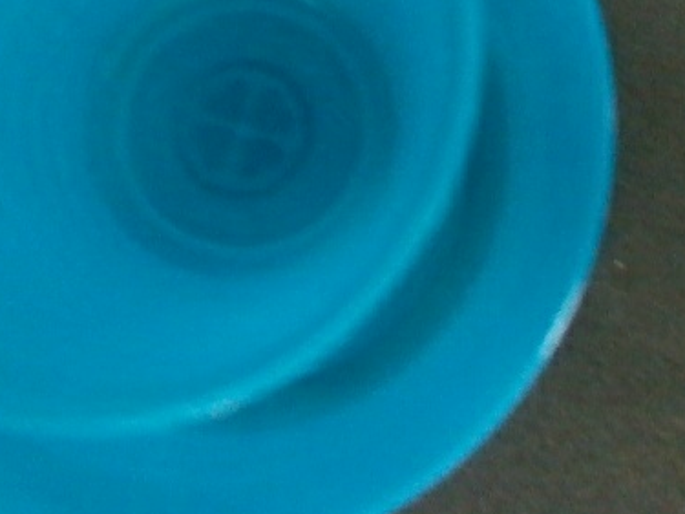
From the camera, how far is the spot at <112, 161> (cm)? around 19.4 cm
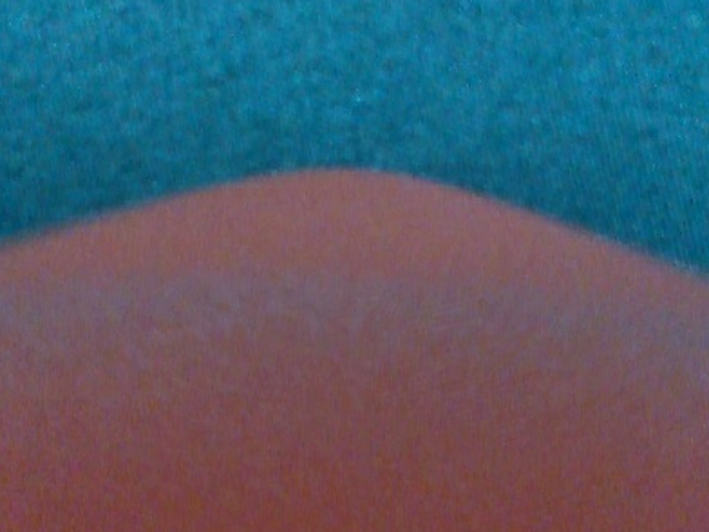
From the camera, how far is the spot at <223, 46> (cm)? around 10.1 cm
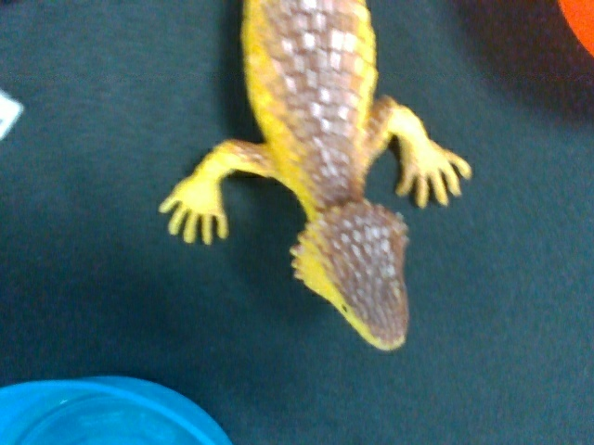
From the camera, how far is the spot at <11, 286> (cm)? around 20.2 cm
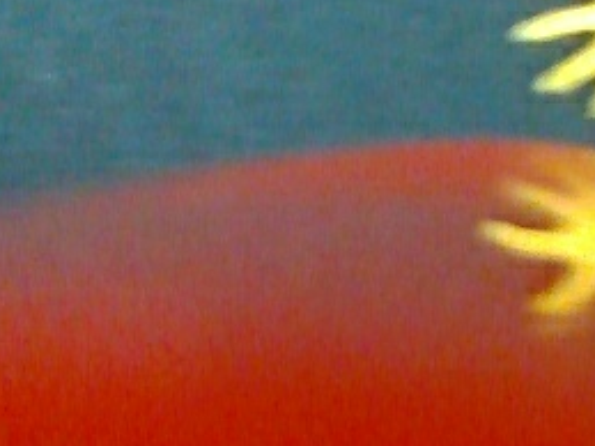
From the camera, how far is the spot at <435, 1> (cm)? around 20.2 cm
